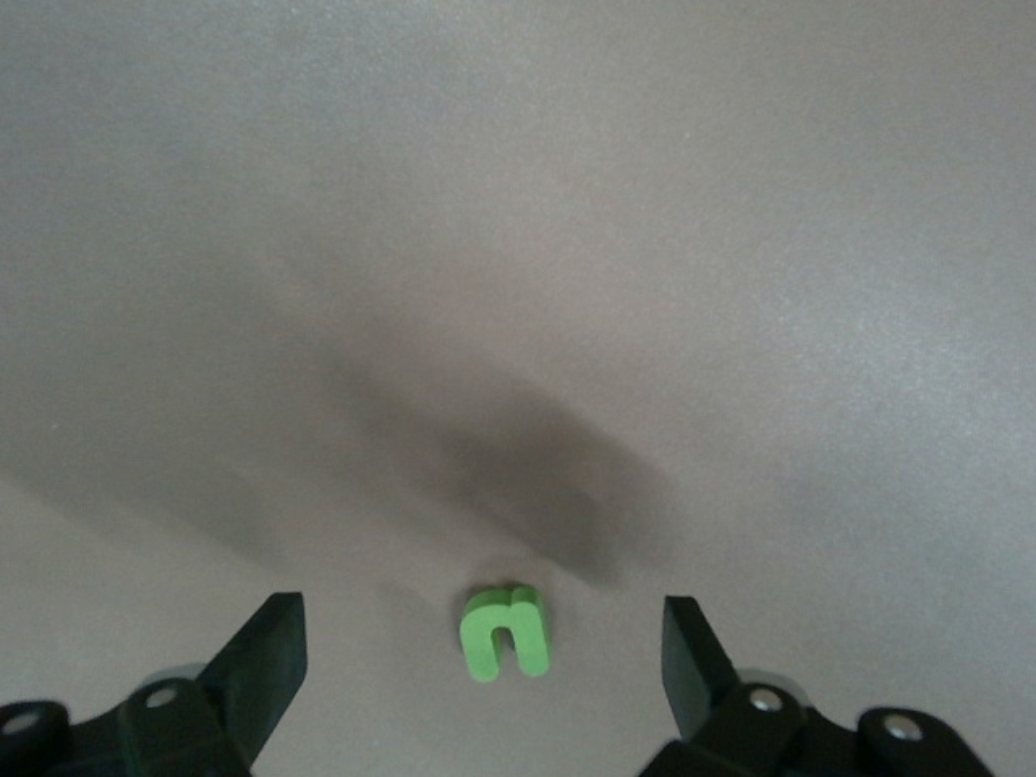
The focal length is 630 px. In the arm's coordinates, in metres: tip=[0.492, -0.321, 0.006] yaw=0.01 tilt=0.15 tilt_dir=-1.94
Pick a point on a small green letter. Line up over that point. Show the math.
Small green letter: at (515, 611)
Where the gripper would land: (486, 619)
Offset right in the picture: about 0.008 m
Offset up in the picture: about 0.003 m
Picture right, in the arm's axes = (cos(yaw), sin(yaw)) = (cos(0.01), sin(0.01)) = (1.000, 0.010)
Picture up, in the arm's axes = (-sin(yaw), cos(yaw)) = (-0.010, 1.000)
Move = offset right * picture right + offset up * picture up = 0.008 * (1.000, 0.010) + 0.003 * (-0.010, 1.000) = (0.008, 0.003) m
Target = tip + move = (0.492, -0.321) + (0.008, 0.003) = (0.500, -0.318) m
Length of the move = sqrt(0.008^2 + 0.003^2) = 0.009 m
Lined up to begin with (within 0.02 m)? 0.009 < 0.02, so yes
